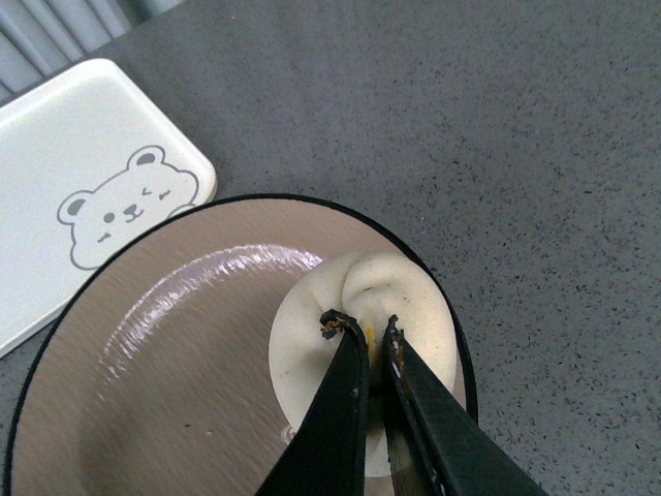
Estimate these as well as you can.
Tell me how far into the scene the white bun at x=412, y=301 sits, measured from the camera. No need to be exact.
Roughly 10 centimeters.
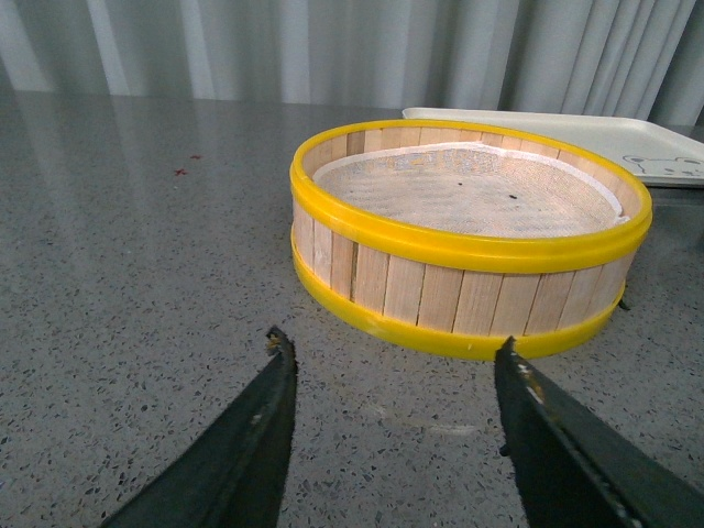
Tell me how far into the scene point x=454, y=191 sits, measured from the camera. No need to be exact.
Roughly 33 centimeters.
